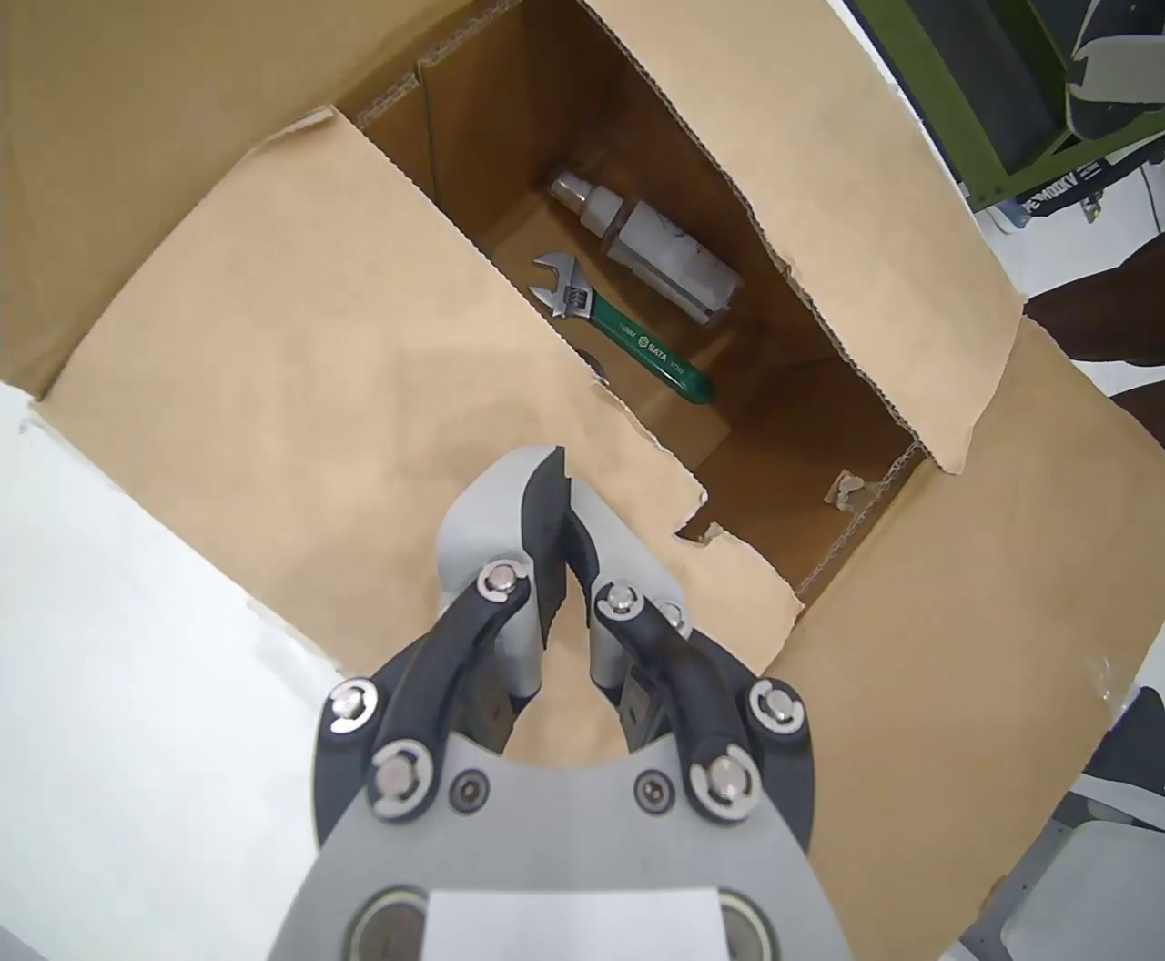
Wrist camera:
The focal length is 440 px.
The true width of the bottle is 4 centimeters.
At its longest, the bottle measures roughly 14 centimeters.
